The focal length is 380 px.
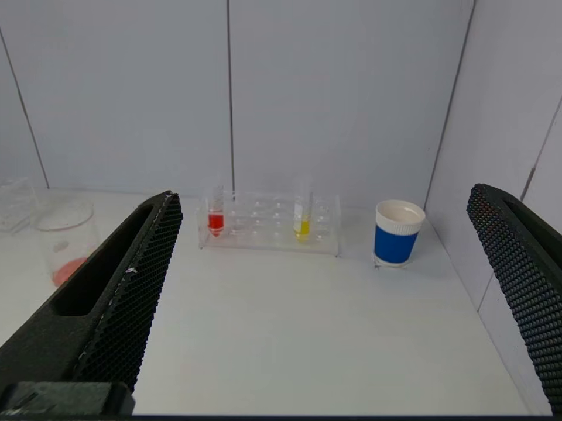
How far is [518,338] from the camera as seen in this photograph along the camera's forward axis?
0.43 meters

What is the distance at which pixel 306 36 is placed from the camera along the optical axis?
2.085 ft

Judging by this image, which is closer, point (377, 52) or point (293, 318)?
point (293, 318)

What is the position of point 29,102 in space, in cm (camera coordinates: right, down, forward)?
(-47.4, -20.5, 73.6)

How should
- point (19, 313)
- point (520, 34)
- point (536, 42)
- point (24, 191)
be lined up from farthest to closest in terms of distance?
point (24, 191) > point (19, 313) > point (520, 34) > point (536, 42)

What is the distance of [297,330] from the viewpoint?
0.50m

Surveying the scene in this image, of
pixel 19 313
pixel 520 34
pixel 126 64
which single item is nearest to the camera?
pixel 520 34

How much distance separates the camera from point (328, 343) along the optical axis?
48.2 centimetres

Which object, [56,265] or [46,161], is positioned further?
[46,161]

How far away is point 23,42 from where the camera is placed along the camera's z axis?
681mm

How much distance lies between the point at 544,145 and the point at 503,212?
38.5 centimetres

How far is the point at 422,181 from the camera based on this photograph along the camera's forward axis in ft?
2.47

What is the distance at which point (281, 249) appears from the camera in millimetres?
653

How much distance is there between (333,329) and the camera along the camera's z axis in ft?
1.64

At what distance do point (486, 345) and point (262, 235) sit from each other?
1.230ft

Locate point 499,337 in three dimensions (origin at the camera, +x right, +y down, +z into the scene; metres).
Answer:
(0.281, 0.163, 0.474)

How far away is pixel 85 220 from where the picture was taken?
1.709ft

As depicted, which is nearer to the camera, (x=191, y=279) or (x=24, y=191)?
(x=191, y=279)

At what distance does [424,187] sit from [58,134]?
0.73m

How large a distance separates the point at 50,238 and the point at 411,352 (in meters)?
0.48

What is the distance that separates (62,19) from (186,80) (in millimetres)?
220

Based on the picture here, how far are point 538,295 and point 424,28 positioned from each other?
64.3 cm

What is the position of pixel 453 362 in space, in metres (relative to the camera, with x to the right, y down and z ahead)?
(0.215, 0.188, 0.460)
